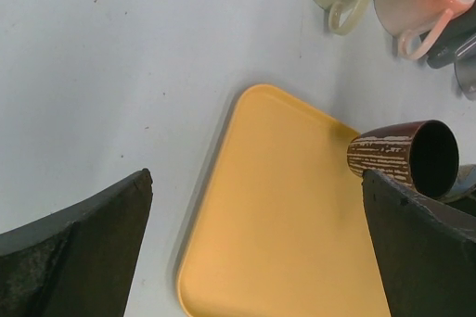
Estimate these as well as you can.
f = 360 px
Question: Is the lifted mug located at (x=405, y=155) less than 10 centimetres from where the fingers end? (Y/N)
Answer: N

